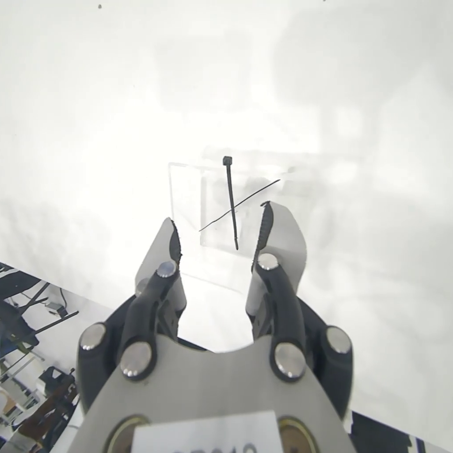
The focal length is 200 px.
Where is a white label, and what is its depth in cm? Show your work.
Location: (247, 439)
Opposite edges: (133, 438), (279, 438)
Apparent size = 279 − 133 = 146 px
True size ≈ 3.2 cm
Depth = focal length × true size ÷ apparent size = 200 × 3.2 ÷ 146 = 4.4 cm
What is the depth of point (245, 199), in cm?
16.6
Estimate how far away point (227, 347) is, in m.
0.26
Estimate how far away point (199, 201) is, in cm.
18.4
